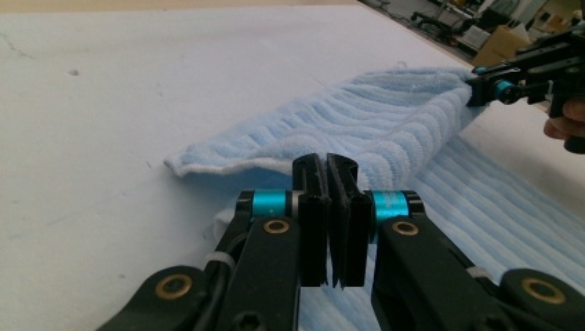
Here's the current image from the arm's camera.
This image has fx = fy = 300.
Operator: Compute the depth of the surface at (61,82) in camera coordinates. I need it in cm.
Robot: Approx. 19.9 cm.
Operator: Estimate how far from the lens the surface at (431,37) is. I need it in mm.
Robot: Approx. 2989 mm.
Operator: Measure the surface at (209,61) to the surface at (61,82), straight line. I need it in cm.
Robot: Approx. 11.4 cm.
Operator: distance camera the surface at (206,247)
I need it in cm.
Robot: Approx. 14.8 cm.
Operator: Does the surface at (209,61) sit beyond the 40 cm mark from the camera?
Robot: No.
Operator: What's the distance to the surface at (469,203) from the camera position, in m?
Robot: Approx. 0.236 m.
